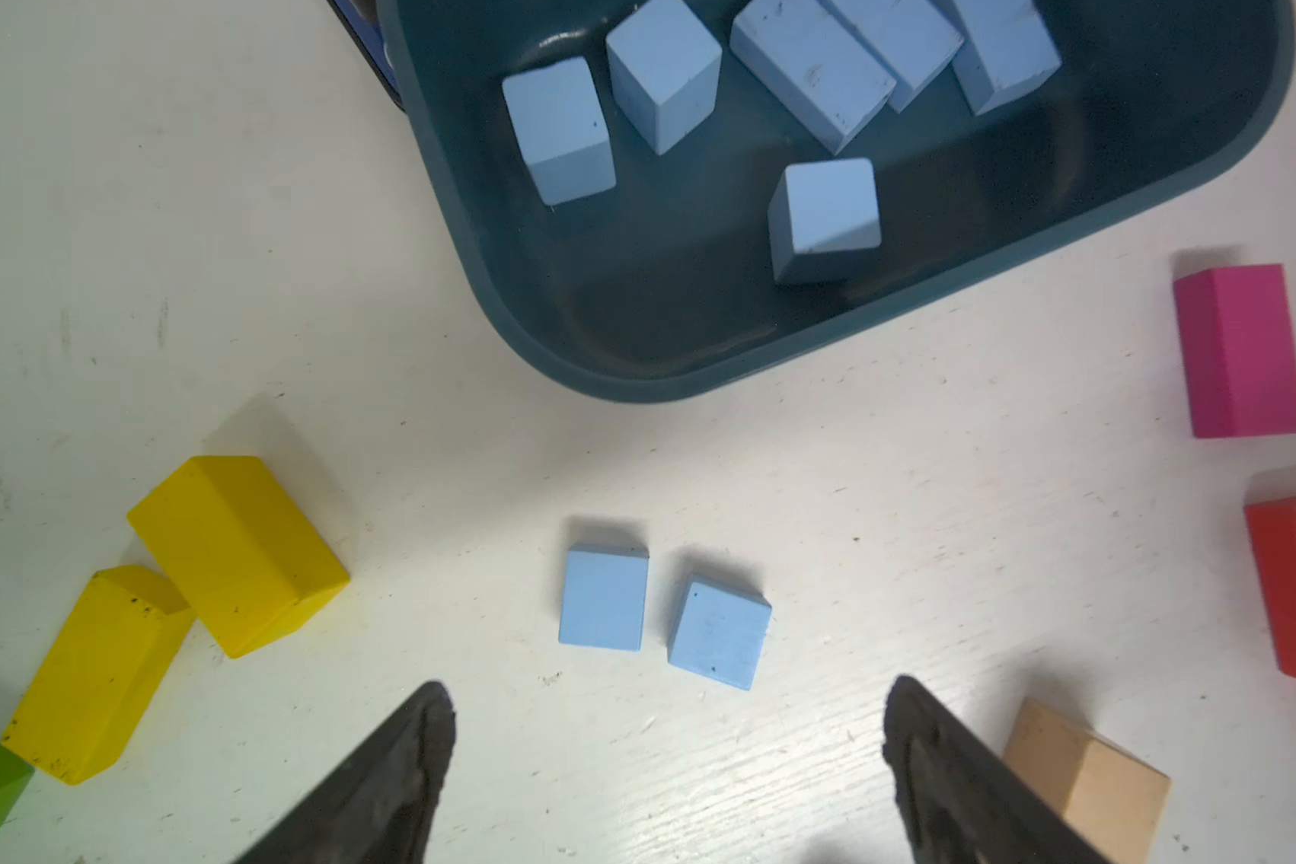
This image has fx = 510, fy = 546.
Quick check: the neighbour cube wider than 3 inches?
No

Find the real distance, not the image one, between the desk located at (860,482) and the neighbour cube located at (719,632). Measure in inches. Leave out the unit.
3.0

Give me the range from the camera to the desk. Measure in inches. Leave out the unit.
7.7

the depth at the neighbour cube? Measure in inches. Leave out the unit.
7.0

